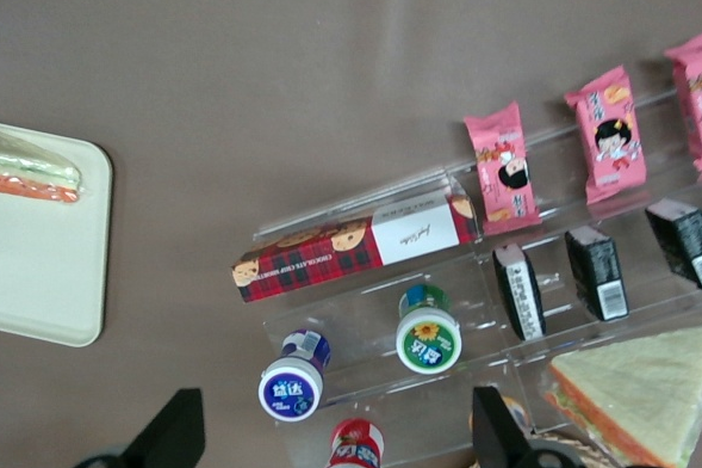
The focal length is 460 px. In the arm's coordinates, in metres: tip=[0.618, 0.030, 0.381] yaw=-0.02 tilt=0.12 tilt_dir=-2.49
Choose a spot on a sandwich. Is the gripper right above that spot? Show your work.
Sandwich: pixel (640, 394)
Spot straight below the gripper: (389, 231)
Offset right in the picture ≈ 0.190 m
Offset up in the picture ≈ -0.103 m
Picture right, in the arm's axes = (cos(yaw), sin(yaw)) = (cos(-0.02), sin(-0.02)) = (1.000, -0.020)
Picture up, in the arm's axes = (-sin(yaw), cos(yaw)) = (0.020, 1.000)
Move = offset right × picture right + offset up × picture up = 0.190 × (1.000, -0.020) + (-0.103) × (0.020, 1.000) = (0.188, -0.107) m
New position = tip + move = (0.618, 0.030) + (0.188, -0.107) = (0.806, -0.077) m
Distance to move = √(0.188² + (-0.107)²) = 0.216 m
Lined up (within 0.02 m)? 0.216 ≥ 0.02, so no
